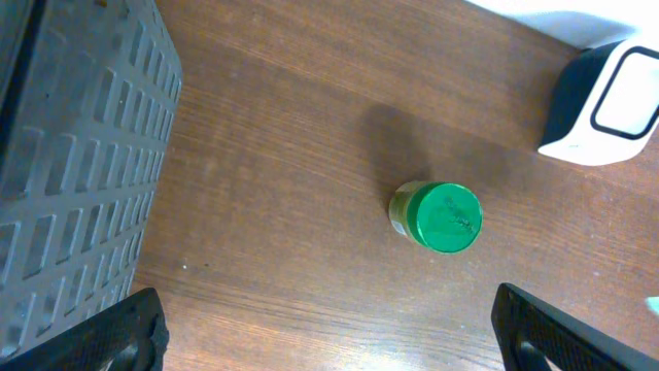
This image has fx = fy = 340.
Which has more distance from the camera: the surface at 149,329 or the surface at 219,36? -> surface at 219,36
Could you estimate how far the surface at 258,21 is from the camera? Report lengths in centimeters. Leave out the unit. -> 36.3
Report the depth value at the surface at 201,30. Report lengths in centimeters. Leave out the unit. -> 35.4
